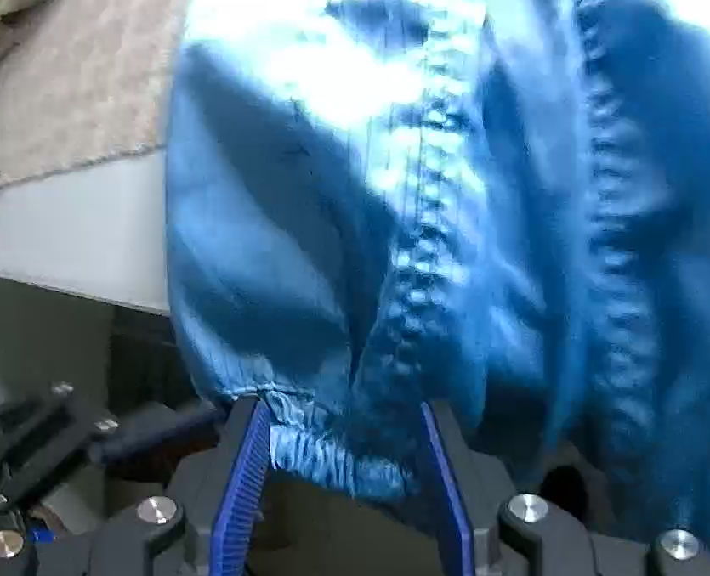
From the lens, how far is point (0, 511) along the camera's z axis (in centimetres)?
14.5

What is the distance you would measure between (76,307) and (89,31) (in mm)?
556

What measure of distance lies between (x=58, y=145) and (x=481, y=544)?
14.56 inches

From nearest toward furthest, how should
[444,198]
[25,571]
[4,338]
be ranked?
[25,571] → [444,198] → [4,338]

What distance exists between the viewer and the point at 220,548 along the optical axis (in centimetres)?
7.0

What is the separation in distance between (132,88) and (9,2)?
320mm

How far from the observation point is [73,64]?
330 mm

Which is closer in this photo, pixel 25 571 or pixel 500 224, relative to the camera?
pixel 25 571

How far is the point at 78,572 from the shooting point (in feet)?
0.208

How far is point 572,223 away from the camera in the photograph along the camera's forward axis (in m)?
0.117

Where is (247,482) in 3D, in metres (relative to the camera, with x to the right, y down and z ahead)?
(-0.020, 0.036, 0.092)

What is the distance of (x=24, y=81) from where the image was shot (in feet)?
1.299

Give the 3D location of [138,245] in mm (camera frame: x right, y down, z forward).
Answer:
(-109, -21, 248)

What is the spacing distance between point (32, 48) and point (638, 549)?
1.842ft

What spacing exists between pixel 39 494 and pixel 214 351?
0.294 feet

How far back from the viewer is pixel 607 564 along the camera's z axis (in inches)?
2.62

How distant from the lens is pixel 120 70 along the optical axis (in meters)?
0.282

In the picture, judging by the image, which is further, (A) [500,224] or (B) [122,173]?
(B) [122,173]

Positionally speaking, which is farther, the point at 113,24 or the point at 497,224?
the point at 113,24

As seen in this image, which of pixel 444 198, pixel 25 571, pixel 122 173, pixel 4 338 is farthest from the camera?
pixel 4 338

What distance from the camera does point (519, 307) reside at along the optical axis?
0.124m

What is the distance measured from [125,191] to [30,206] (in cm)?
14.9

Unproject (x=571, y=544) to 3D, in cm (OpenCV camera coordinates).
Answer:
(3.2, 3.8, 6.6)
